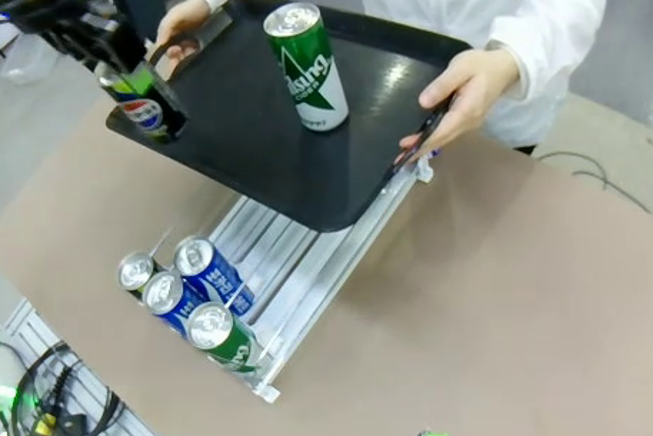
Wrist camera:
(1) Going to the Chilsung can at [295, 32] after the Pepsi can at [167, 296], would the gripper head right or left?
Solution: Right
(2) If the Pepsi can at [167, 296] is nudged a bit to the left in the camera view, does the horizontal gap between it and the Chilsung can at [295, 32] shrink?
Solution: No
